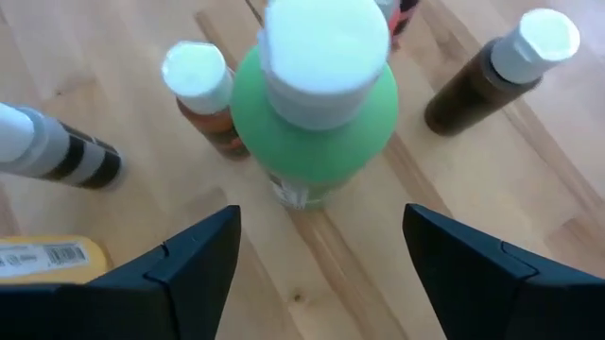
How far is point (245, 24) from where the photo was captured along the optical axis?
0.809ft

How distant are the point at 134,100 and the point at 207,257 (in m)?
0.200

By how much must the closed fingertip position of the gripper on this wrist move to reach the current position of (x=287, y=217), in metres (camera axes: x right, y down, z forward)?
(-0.020, 0.017, 0.106)

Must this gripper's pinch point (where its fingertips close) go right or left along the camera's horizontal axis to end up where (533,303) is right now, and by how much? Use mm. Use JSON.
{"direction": "right", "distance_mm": 33}

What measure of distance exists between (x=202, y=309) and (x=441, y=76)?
23.6 cm

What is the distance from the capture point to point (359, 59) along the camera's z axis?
60 mm

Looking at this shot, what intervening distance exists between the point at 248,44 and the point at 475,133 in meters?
0.187

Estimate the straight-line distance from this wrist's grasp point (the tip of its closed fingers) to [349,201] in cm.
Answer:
11.1

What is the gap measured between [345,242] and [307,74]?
17.0 cm

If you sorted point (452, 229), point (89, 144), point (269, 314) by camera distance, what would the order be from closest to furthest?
point (452, 229) → point (89, 144) → point (269, 314)

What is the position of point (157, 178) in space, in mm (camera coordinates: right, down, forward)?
(-103, 8, 220)

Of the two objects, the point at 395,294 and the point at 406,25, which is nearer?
the point at 395,294

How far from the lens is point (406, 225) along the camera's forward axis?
0.355 ft

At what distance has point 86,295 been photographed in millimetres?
40

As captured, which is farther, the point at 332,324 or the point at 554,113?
the point at 554,113

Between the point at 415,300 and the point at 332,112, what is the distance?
0.598ft

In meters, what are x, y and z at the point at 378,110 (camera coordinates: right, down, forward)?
(0.022, -0.016, 0.086)

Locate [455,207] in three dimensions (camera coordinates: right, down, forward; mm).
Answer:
(110, 29, 217)

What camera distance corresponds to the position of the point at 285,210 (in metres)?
0.216

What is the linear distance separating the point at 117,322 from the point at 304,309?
0.575 feet

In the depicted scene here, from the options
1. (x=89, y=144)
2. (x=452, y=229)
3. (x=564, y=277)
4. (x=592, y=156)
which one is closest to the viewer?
(x=564, y=277)

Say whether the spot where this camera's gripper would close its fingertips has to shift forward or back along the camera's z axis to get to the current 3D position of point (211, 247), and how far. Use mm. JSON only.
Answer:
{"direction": "back", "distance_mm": 29}

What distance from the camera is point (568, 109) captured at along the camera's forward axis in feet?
0.765

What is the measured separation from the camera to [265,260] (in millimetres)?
209

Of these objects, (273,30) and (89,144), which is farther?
(89,144)

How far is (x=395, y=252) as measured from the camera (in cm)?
21.0

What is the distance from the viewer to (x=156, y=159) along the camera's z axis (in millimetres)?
223
